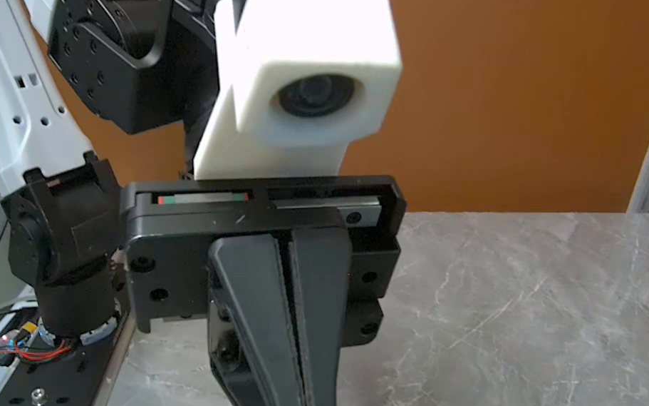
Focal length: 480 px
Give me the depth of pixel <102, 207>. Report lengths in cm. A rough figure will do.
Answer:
37 centimetres.
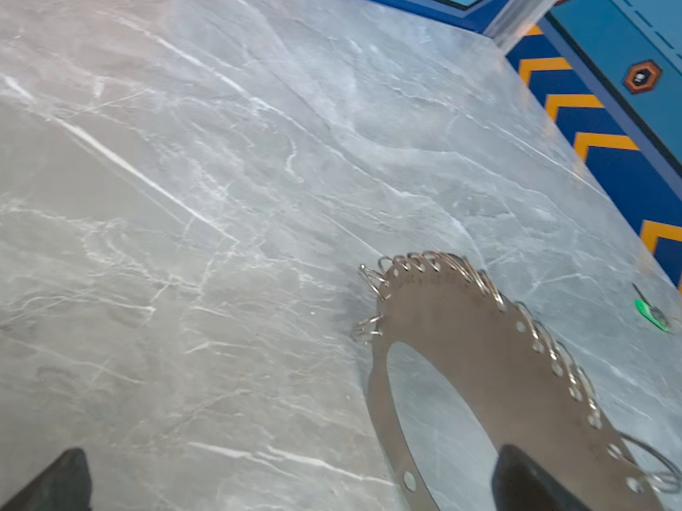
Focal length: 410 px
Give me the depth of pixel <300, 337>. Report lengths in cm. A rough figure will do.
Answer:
25 centimetres.
